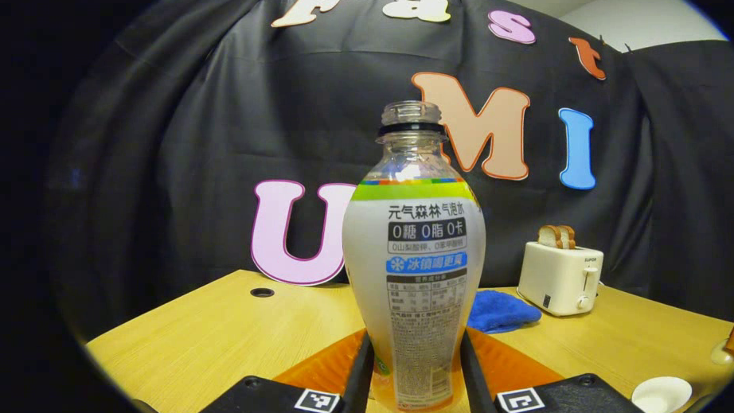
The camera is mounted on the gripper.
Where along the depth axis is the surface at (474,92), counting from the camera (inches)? ~24.7 in.
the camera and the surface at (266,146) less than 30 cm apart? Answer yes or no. No.
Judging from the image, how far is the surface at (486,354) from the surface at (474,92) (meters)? ~0.751 m.
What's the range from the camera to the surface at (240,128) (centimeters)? ~62.4 cm.
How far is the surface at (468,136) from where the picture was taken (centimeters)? ~63.0 cm.
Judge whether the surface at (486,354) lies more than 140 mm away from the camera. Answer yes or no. No.
